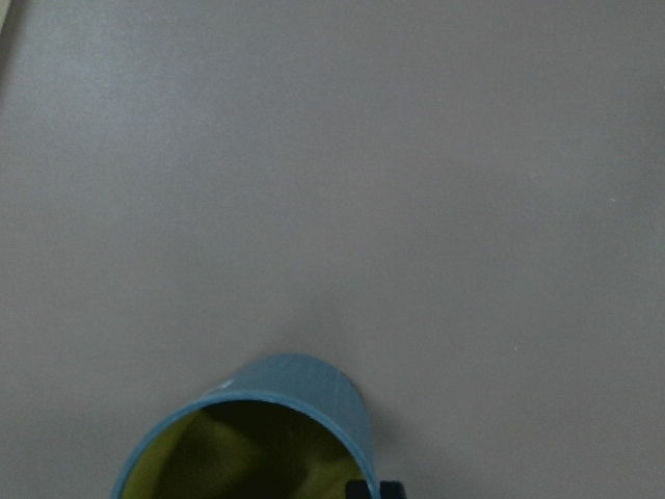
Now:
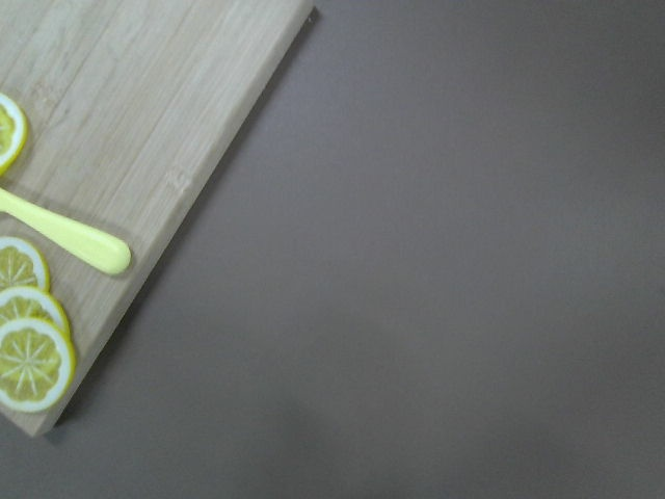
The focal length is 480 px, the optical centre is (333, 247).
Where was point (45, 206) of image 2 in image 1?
out of view
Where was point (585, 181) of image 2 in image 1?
out of view
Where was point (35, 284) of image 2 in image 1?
out of view
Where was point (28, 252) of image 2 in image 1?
out of view
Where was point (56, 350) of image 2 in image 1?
out of view
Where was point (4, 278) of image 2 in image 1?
out of view
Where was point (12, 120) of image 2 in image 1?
out of view
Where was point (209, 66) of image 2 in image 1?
out of view
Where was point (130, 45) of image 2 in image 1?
out of view
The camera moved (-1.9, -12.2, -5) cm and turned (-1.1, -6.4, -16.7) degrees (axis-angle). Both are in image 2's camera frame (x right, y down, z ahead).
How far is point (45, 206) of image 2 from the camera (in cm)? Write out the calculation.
Same point in image 1: out of view, so can't triangulate
Depth ≈ 30.8 cm
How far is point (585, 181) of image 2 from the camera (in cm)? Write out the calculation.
Same point in image 1: out of view, so can't triangulate
Depth ≈ 28.5 cm
